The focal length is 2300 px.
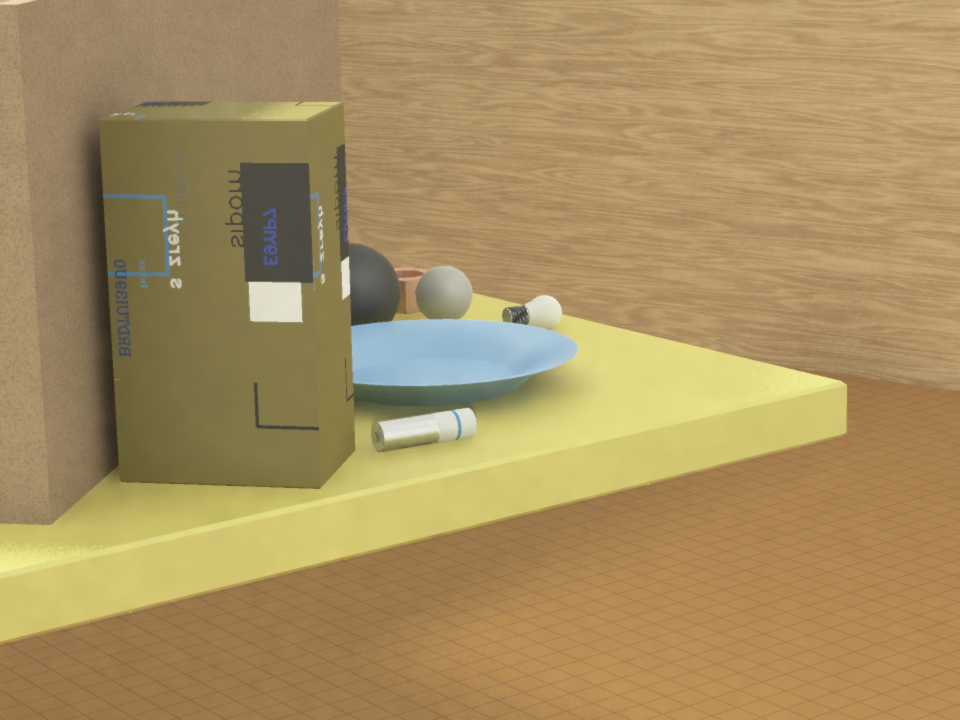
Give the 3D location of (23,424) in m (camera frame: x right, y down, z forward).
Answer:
(-0.193, 0.027, 0.970)

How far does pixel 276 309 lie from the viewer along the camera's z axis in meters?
1.01

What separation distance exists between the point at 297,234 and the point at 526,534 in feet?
9.59

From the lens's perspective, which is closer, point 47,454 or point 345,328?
point 47,454

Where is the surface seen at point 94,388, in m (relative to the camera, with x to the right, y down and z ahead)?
(-0.173, 0.013, 1.033)

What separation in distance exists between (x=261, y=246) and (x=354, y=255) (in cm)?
29.0

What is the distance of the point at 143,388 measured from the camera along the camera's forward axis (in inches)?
40.47

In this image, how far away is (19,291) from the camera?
0.96 m

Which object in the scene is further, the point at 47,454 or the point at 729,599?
the point at 729,599

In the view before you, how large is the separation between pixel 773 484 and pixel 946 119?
1.00m

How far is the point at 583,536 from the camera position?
3876 mm

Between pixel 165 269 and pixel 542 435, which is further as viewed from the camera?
pixel 542 435

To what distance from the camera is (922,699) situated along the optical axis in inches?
123.20

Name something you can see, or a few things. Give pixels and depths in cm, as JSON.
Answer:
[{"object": "battery", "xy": [423, 429], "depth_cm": 108.4}, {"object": "bulb", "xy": [535, 313], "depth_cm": 132.4}]

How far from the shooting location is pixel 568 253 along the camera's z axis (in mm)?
5335

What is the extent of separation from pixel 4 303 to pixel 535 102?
439.8cm

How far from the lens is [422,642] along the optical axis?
3389mm

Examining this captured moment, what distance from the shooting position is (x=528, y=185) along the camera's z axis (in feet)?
17.60
